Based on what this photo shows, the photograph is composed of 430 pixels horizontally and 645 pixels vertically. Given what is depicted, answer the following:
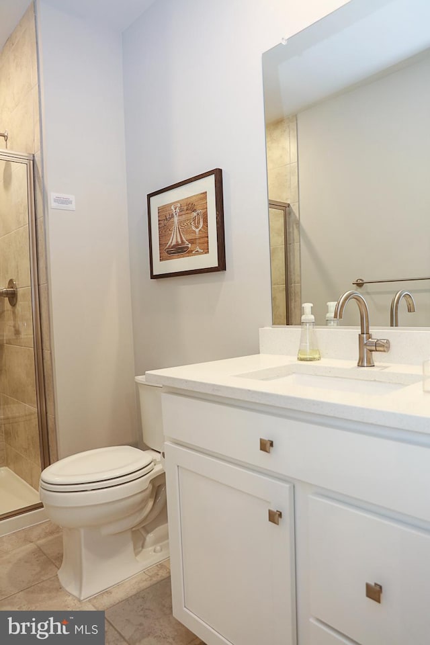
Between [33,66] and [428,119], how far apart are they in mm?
1889

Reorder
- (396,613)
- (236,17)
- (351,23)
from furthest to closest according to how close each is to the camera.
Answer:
(236,17) → (351,23) → (396,613)

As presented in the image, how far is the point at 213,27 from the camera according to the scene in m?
1.88

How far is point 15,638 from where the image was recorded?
135 cm

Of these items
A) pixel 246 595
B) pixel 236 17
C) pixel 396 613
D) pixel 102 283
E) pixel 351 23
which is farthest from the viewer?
pixel 102 283

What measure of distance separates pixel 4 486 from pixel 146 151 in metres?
1.93

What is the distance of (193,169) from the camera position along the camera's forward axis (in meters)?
2.03

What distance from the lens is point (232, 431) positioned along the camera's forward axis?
110 cm

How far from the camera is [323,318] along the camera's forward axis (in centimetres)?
153

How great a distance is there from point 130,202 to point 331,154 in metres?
1.29

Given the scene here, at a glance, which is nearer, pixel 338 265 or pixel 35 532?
pixel 338 265

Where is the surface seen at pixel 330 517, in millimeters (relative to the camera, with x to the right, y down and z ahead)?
(231, 392, 909)

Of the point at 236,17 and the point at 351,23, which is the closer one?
the point at 351,23

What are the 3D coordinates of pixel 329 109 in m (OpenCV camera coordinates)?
(0.38, -0.70, 1.49)

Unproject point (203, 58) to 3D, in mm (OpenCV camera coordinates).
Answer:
(-47, -1129, 1934)

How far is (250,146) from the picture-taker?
1744 millimetres

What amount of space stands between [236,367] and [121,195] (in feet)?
4.83

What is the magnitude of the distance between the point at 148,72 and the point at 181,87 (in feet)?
1.06

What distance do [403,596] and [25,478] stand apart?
7.05 feet

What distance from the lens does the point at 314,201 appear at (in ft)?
5.05

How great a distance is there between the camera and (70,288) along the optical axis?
7.44ft

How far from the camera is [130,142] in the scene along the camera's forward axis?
242 centimetres

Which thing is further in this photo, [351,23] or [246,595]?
[351,23]
